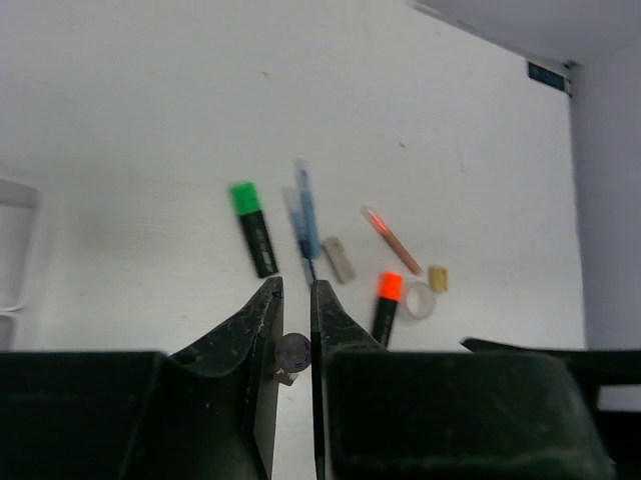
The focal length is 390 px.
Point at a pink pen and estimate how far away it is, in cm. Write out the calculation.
Position in the image: (392, 240)
Endpoints: (364, 207), (419, 274)
Apparent span = √((419 − 364)² + (274 − 207)²) = 87 px
Actual span ≈ 11.6 cm
Depth = focal length × actual span / apparent span = 390 × 11.6 / 87 = 52.0 cm
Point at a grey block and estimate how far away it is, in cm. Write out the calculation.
Position in the image: (338, 258)
Endpoints: (328, 238), (348, 281)
Apparent span = √((348 − 328)² + (281 − 238)²) = 47 px
Actual span ≈ 5.8 cm
Depth = focal length × actual span / apparent span = 390 × 5.8 / 47 = 48.1 cm
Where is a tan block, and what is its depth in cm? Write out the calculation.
Position in the image: (437, 278)
Endpoints: (438, 266), (438, 292)
Apparent span = 292 − 266 = 26 px
Actual span ≈ 3.5 cm
Depth = focal length × actual span / apparent span = 390 × 3.5 / 26 = 52.5 cm
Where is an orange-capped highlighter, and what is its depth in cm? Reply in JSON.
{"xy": [385, 306], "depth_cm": 48.5}
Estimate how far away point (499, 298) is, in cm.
59.1
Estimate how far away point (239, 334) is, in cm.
9.1
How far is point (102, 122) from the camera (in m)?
0.39
